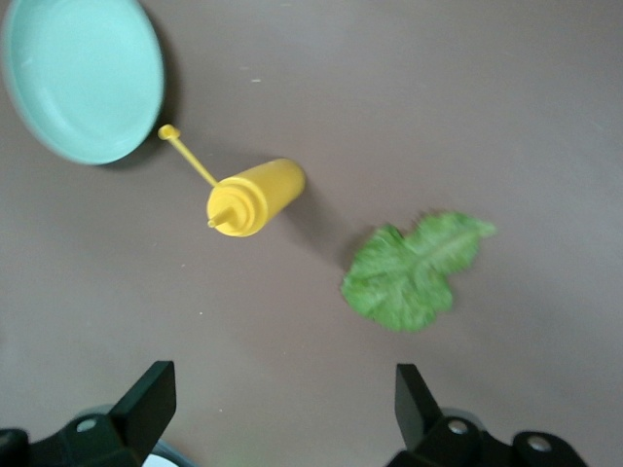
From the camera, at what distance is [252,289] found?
1.523 feet

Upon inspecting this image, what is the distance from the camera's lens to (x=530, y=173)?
0.36m

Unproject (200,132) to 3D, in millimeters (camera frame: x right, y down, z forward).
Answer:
(-129, -116, 425)

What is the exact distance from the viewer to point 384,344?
1.457 feet

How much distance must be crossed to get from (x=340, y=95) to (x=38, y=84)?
0.36m

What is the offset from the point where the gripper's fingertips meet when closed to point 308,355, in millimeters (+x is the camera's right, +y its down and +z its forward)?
(3, 91, 308)

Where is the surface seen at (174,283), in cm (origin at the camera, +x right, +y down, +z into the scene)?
(-18.1, 6.3, 48.9)

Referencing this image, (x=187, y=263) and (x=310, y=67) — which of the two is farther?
(x=187, y=263)

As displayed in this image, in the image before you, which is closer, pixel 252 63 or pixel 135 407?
pixel 135 407

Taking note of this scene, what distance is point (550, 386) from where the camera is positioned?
41.1 cm

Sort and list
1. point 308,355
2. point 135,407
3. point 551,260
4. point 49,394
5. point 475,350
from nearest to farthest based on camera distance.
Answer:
1. point 135,407
2. point 551,260
3. point 475,350
4. point 308,355
5. point 49,394

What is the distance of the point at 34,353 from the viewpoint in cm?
58.4

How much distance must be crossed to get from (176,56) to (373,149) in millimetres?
236

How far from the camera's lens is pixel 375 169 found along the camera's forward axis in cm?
39.2

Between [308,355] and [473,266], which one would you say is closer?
[473,266]

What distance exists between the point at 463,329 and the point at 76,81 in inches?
20.78

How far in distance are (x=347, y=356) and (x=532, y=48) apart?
0.37 meters

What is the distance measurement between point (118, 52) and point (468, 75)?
1.220 ft

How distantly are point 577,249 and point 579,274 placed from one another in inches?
1.06

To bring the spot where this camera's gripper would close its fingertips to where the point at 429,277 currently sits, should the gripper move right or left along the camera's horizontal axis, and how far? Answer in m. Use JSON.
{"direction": "right", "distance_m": 0.131}

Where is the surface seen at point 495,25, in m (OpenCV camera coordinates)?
(0.163, -0.188, 0.334)

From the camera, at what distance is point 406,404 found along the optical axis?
12.9 cm

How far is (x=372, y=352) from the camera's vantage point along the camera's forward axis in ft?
1.48

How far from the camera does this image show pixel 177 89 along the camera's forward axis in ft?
1.37

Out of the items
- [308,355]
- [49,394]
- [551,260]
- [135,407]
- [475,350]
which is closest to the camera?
[135,407]

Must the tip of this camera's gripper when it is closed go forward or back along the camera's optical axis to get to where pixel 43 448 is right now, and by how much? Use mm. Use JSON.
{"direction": "back", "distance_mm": 61}

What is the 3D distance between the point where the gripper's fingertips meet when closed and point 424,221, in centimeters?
26.9
